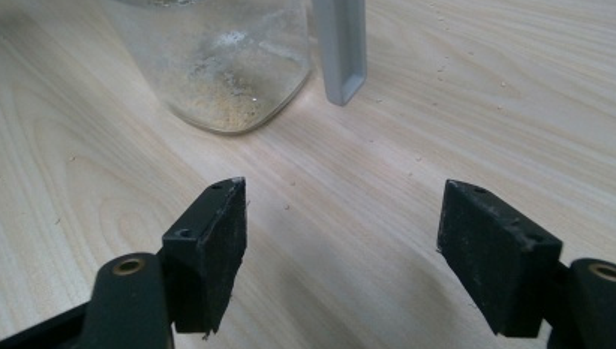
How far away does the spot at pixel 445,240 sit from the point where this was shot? 3.6 in
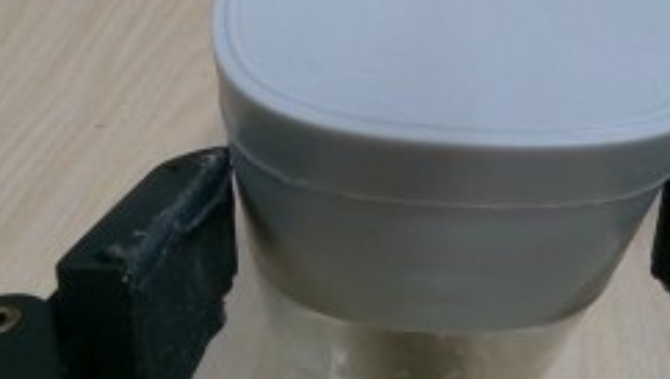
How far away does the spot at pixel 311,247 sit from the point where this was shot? 3.2 in
